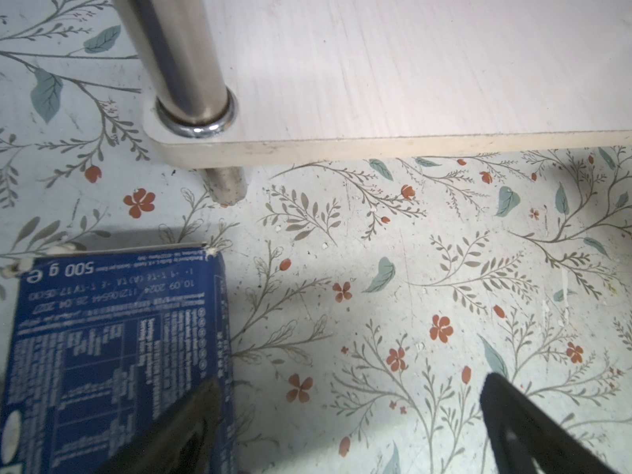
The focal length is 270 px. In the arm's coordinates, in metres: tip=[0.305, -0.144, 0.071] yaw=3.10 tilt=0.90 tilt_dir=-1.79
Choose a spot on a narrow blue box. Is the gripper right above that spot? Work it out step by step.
Narrow blue box: at (120, 336)
Spot straight below the gripper: (327, 377)
Error right in the image ≈ -0.088 m
Error up in the image ≈ 0.015 m
Image right, in the arm's axes = (cos(yaw), sin(yaw)) = (cos(3.10), sin(3.10)) = (-0.999, 0.042)
Image up, in the arm's axes = (-sin(yaw), cos(yaw)) = (-0.042, -0.999)
Move = error right × image right + error up × image up = -0.088 × (-0.999, 0.042) + 0.015 × (-0.042, -0.999) = (0.087, -0.019) m
Goal = tip + move = (0.305, -0.144) + (0.087, -0.019) = (0.392, -0.163) m
Distance to move = √(0.087² + (-0.019)²) = 0.089 m
Lined up (within 0.02 m)? 0.089 ≥ 0.02, so no
